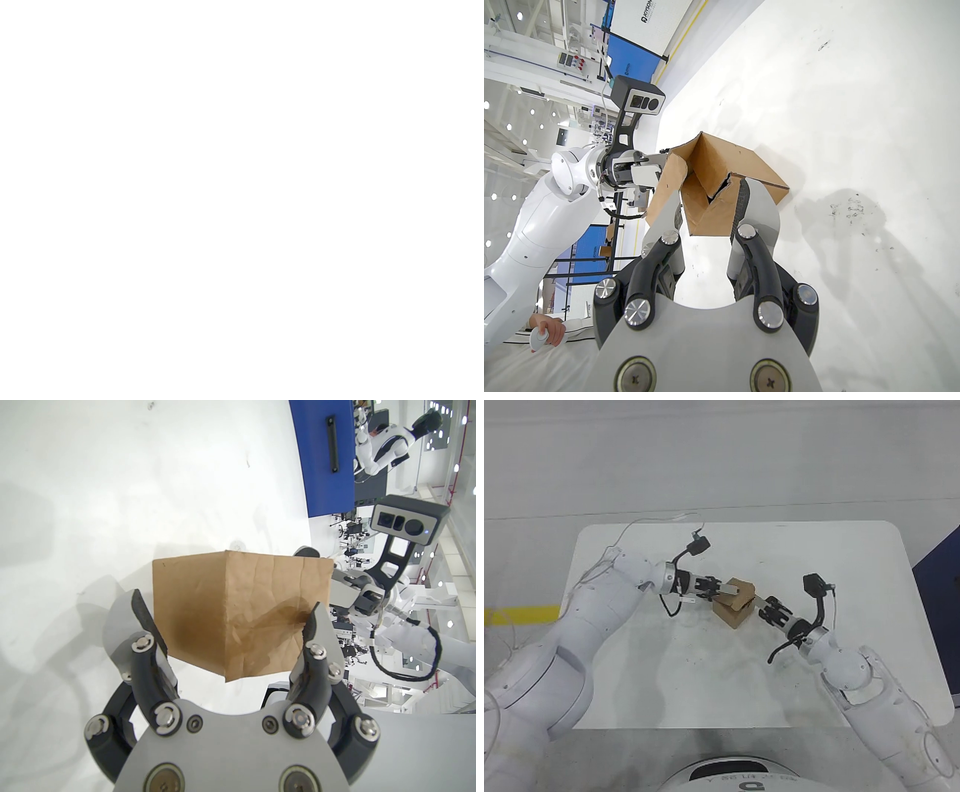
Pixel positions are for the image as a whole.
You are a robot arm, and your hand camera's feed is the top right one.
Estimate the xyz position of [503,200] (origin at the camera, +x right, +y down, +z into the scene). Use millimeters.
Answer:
(-5280, 205, 4490)

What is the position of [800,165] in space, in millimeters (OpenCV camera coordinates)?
(94, -26, 177)

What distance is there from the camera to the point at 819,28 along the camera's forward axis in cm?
17.0

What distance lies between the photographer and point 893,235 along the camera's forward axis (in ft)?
0.358

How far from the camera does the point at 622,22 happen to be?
2456 mm

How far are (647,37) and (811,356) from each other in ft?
12.194

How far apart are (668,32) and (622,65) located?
3.209ft

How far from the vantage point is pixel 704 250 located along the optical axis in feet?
1.006

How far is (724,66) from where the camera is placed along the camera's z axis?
0.327 meters

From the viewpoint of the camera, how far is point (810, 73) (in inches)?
6.97

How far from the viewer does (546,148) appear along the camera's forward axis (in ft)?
14.984

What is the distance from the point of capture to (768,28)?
9.36 inches

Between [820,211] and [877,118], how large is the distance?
8.5 cm

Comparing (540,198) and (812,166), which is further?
(540,198)

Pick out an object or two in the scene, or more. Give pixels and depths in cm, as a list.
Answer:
- carton (722, 166): 15.1 cm

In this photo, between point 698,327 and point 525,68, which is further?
point 525,68

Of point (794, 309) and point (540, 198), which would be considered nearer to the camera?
point (794, 309)

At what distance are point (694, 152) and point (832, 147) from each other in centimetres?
13.2
